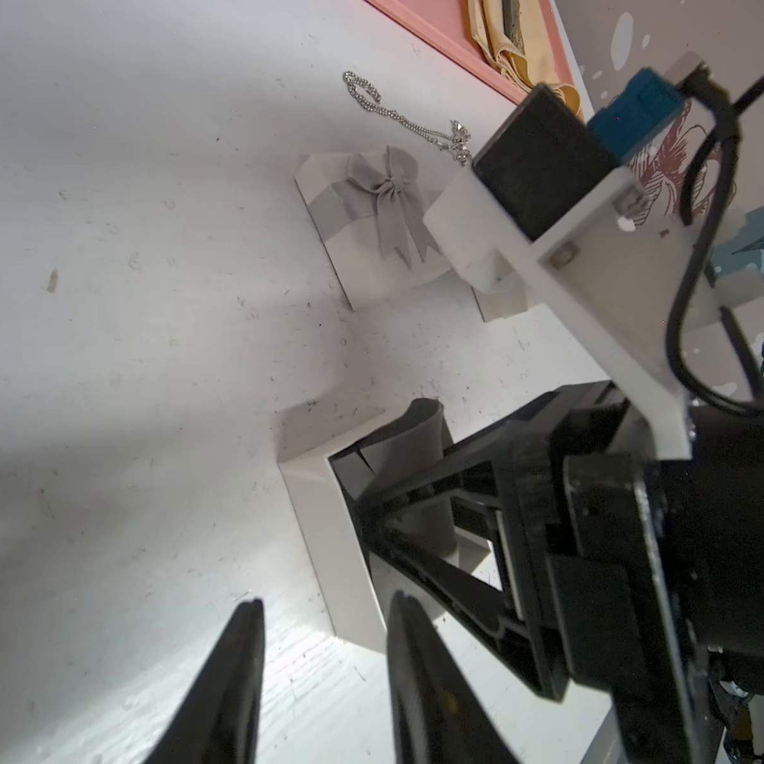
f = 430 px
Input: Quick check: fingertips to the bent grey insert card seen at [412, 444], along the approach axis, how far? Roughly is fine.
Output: 3 in ahead.
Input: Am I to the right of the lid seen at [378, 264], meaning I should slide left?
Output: no
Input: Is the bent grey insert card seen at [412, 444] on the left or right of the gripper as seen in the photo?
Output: Right, I think.
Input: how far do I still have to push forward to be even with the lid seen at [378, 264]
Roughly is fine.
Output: 6 in forward.
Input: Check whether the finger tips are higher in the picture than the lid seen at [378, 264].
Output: No.
